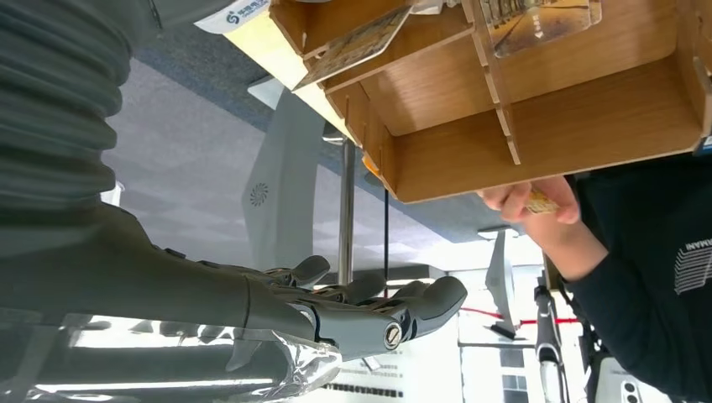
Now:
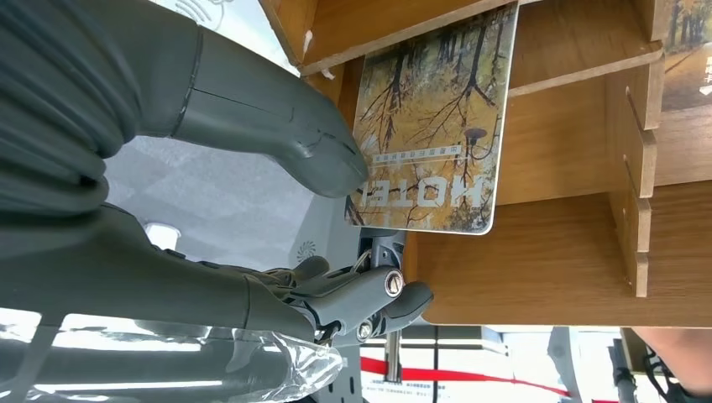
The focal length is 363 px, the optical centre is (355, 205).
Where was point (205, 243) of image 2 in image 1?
[151, 197]
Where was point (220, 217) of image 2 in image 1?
[166, 167]
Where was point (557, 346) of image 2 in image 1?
[493, 278]
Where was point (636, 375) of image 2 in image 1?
[551, 292]
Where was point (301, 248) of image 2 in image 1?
[253, 190]
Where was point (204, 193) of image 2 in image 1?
[147, 142]
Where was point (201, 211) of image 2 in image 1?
[145, 162]
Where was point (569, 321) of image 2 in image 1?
[449, 177]
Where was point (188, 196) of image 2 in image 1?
[129, 145]
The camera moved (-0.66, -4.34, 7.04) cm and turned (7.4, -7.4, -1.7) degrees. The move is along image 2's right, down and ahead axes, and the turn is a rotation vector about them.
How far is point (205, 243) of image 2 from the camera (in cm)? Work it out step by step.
In image 1: (151, 197)
Lens distortion: small
Without the rotation = (151, 197) rotated by (-7.4, 7.4, 1.7) degrees = (208, 238)
Parallax in y = 238 - 243 = -5 px, too small to triangulate
Depth by eye ≈ 297.0 cm
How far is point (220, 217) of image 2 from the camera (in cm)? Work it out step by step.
In image 1: (166, 167)
Lens distortion: small
Without the rotation = (166, 167) rotated by (-7.4, 7.4, 1.7) degrees = (223, 210)
Parallax in y = 210 - 217 = -7 px, too small to triangulate
Depth by eye ≈ 248.2 cm
